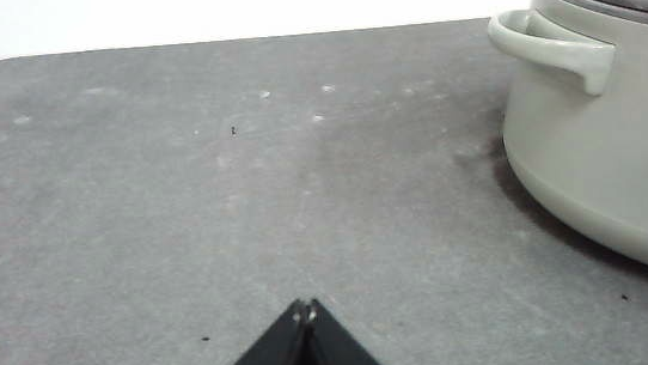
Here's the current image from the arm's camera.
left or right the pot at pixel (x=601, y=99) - Right.
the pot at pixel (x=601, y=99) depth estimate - 265 millimeters.
